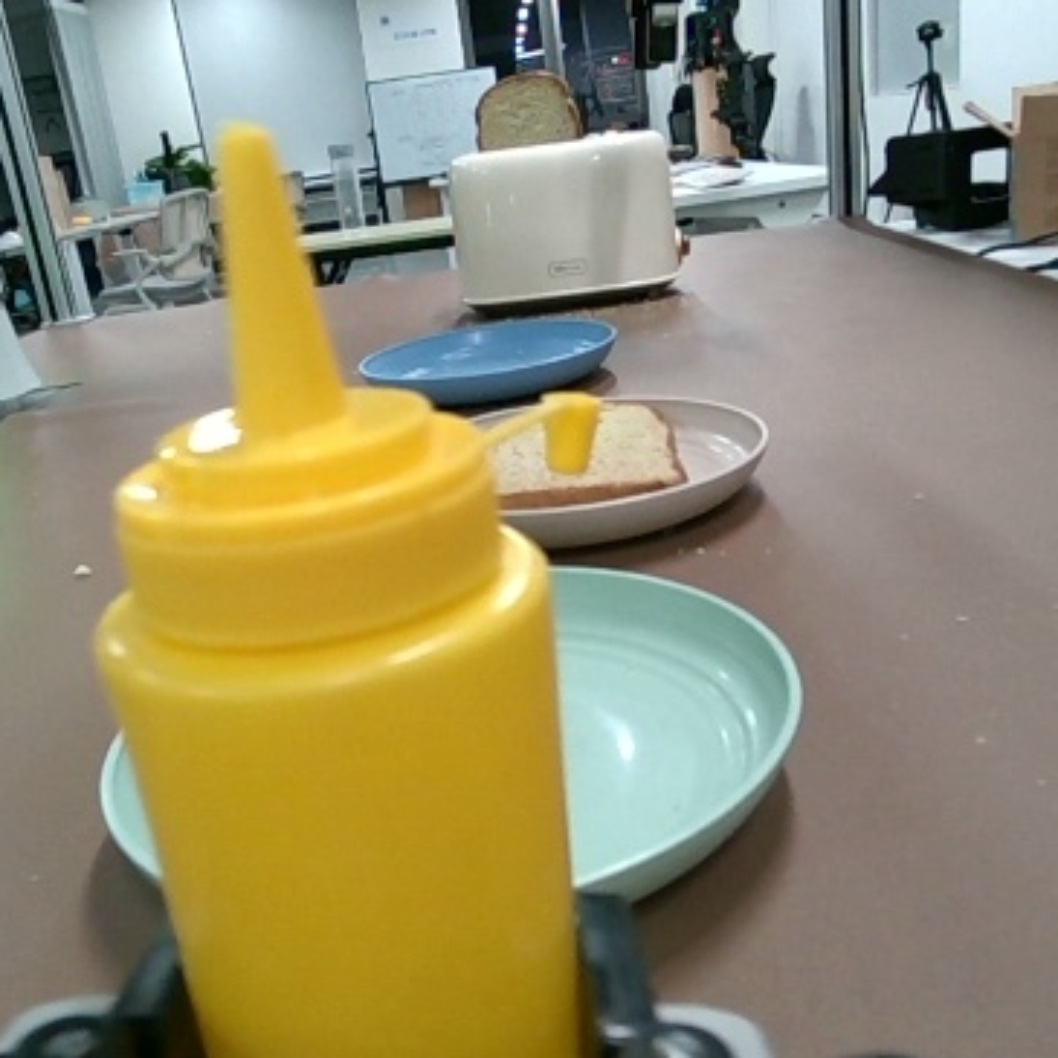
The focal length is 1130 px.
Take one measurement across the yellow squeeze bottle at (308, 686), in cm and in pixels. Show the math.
True size ≈ 4.1 cm
Edge pixels: (115, 701), (555, 667)
Apparent size = √((555 - 115)² + (701 - 667)²) = 441 px
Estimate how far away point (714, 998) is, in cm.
23.8
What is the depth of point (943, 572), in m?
0.429
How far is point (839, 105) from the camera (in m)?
1.578
